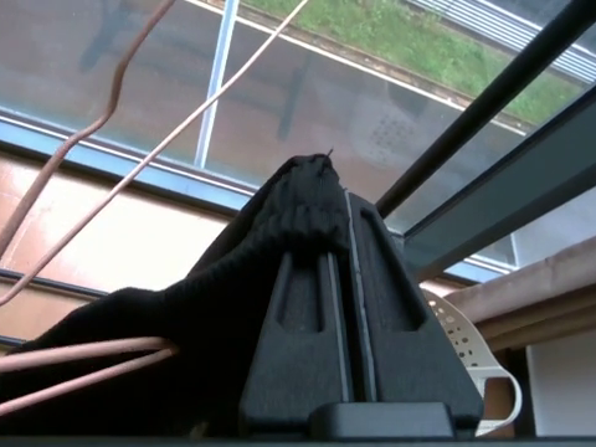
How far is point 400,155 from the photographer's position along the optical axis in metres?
1.164

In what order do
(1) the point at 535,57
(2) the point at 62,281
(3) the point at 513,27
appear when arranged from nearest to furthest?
1. (1) the point at 535,57
2. (3) the point at 513,27
3. (2) the point at 62,281

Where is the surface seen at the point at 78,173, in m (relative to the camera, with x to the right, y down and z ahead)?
(-0.697, -0.159, 1.282)

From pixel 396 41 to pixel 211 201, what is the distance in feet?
2.484

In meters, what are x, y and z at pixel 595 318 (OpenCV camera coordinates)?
(0.763, 0.244, 1.014)

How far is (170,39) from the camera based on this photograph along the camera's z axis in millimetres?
935

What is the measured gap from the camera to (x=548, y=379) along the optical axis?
134.2 cm

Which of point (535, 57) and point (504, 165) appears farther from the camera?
point (504, 165)

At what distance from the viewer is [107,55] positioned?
1001 millimetres

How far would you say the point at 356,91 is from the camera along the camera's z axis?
3.241ft

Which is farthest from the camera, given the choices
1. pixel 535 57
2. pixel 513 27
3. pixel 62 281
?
pixel 62 281

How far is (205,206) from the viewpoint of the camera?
1.356 meters

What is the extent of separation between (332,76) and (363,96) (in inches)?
3.78

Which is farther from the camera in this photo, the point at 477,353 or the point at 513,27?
the point at 477,353

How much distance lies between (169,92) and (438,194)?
2.800 ft

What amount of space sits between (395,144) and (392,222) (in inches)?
15.87

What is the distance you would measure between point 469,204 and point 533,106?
328 millimetres

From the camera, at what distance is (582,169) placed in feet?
2.719

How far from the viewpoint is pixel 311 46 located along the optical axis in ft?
2.953

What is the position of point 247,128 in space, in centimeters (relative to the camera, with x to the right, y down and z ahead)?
(-14.5, -27.2, 116.1)

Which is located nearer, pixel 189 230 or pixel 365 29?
pixel 365 29

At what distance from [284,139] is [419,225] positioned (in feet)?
1.907

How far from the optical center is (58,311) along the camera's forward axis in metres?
1.090
